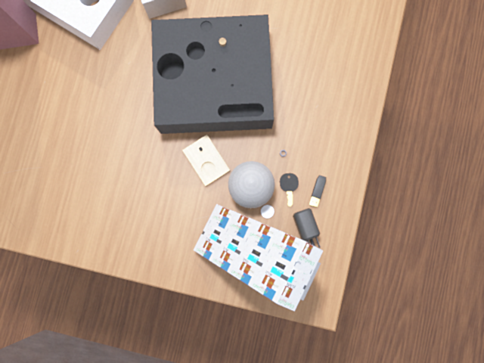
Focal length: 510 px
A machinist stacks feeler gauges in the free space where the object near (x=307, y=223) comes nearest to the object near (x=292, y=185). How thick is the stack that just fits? Approximately 0.012 m
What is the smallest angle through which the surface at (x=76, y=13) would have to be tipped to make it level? Approximately 0 degrees
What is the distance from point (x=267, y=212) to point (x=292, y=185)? Approximately 0.054 m
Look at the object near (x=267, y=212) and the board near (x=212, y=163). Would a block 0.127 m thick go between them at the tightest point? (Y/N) N
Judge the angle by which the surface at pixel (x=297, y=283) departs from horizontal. Approximately 35 degrees
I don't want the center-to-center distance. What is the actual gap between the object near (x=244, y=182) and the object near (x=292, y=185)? Approximately 0.019 m
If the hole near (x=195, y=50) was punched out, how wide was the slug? Approximately 0.027 m
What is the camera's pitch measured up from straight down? Approximately 7 degrees
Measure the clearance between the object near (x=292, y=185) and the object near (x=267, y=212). Approximately 0.022 m
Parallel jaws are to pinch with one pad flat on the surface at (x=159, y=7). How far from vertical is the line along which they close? Approximately 90 degrees
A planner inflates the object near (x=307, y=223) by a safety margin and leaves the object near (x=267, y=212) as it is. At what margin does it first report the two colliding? Approximately 0.028 m
